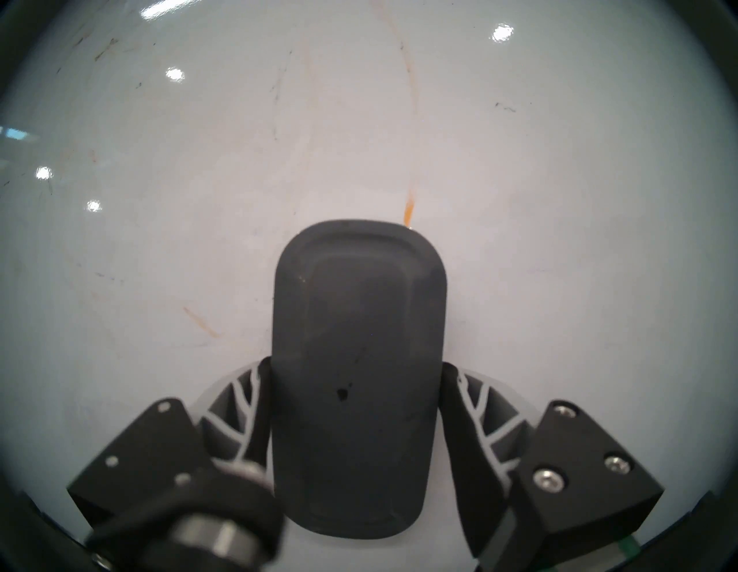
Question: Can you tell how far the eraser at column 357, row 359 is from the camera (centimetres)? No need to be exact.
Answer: 9

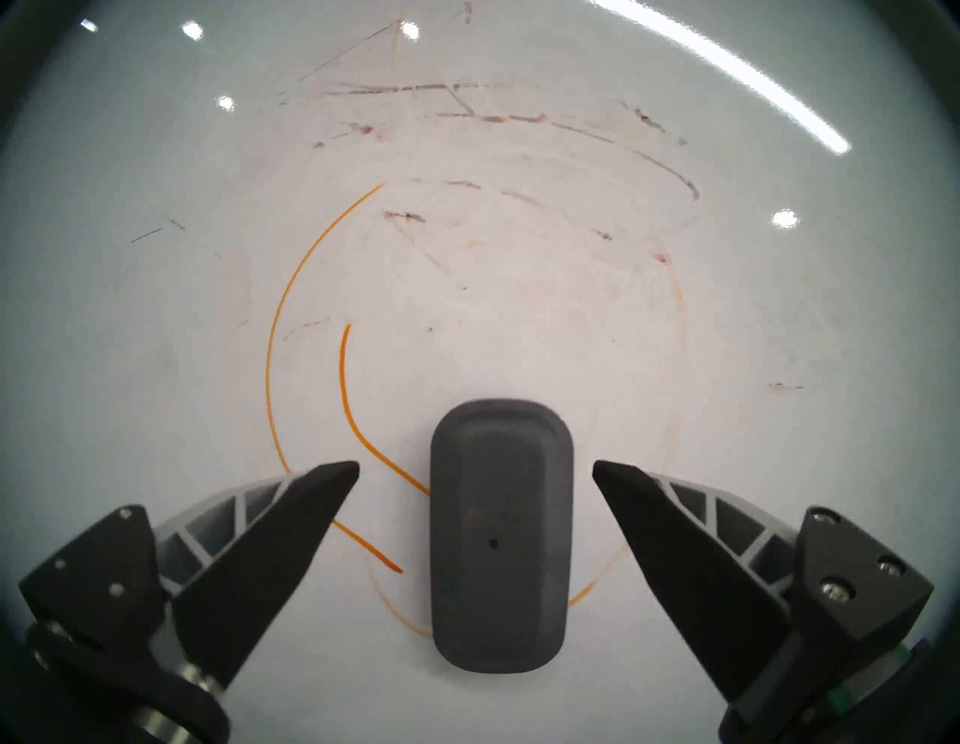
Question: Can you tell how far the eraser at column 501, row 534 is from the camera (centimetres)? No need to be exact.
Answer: 14

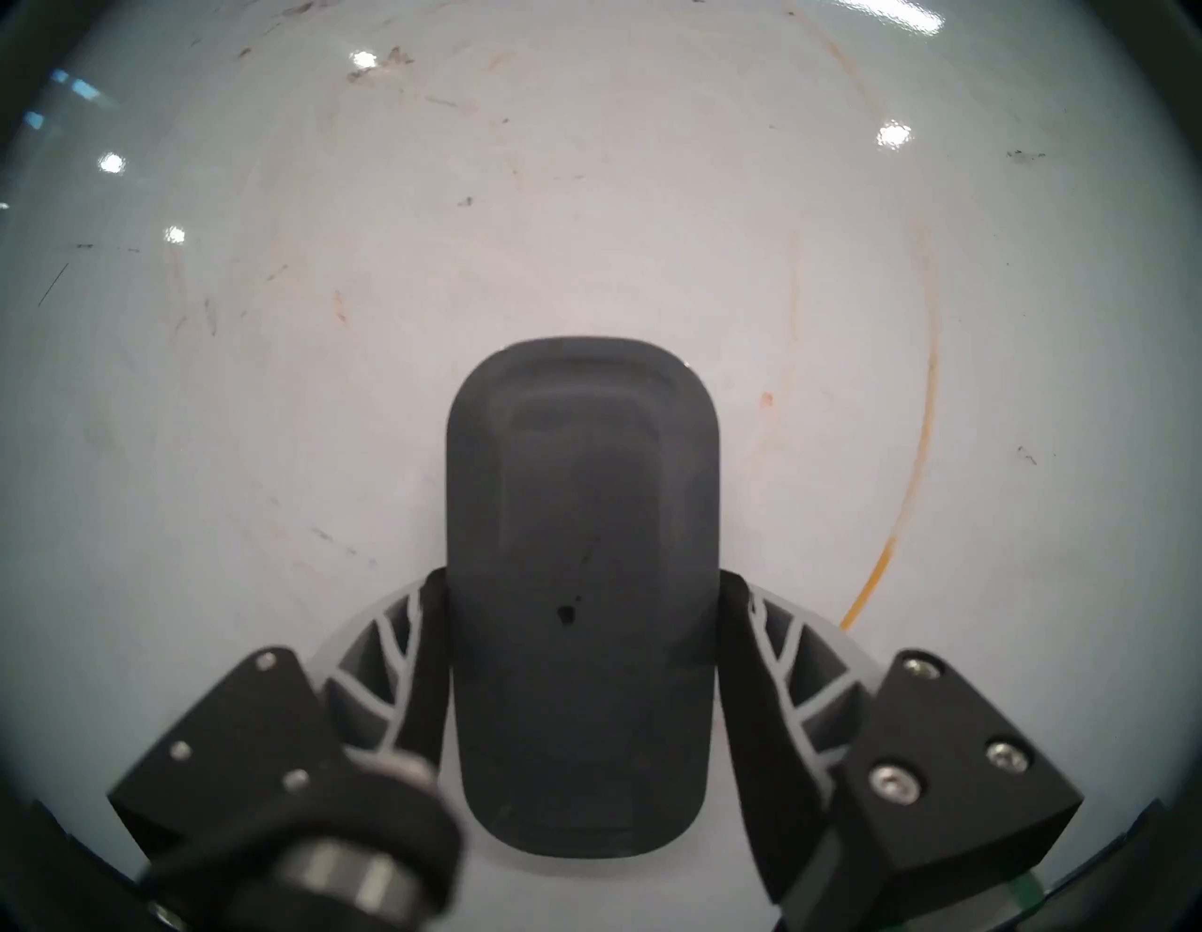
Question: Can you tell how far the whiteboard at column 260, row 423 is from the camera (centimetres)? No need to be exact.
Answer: 12

